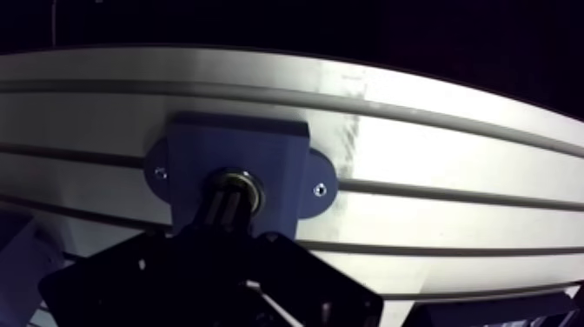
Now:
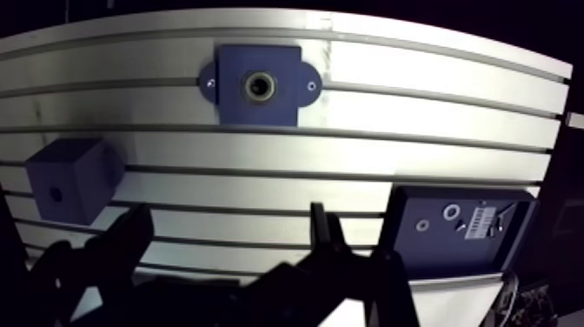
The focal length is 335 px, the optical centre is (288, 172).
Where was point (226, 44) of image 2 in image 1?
[184, 113]
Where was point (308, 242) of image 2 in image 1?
out of view
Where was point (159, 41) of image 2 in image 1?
[87, 96]
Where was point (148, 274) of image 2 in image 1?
out of view
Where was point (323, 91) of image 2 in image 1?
[339, 193]
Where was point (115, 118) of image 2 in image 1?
[42, 196]
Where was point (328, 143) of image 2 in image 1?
[336, 259]
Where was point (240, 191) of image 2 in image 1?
hidden
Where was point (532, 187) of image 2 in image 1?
[572, 287]
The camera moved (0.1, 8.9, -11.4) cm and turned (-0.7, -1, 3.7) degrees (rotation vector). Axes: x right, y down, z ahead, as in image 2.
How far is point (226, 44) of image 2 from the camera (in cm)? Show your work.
Same point in image 1: (184, 113)
Lens distortion: too large to triangulate
Estimated depth ≈ 29.3 cm
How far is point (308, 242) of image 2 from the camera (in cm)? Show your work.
Same point in image 1: out of view, so can't triangulate
Estimated depth ≈ 40.3 cm
